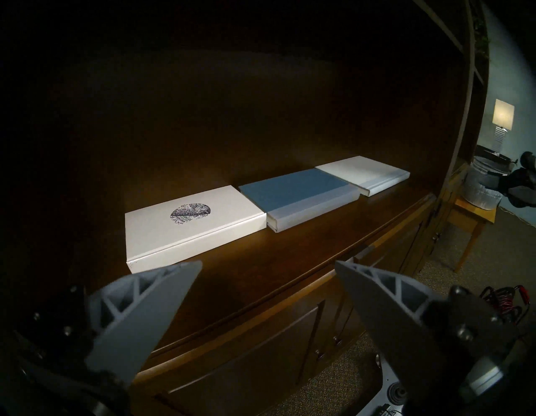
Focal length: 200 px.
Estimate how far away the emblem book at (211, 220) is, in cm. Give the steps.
Physical size: about 23.3 cm
Edge pixels: (125, 244), (259, 208)
Size in pixels = sqrt((259 - 125)^2 + (244 - 208)^2) = 139 px
Depth = focal length * physical size / size in pixels = 200 * 23.3 / 139 = 33.5 cm
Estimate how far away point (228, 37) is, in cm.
33.6
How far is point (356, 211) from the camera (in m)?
0.439
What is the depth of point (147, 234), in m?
0.317
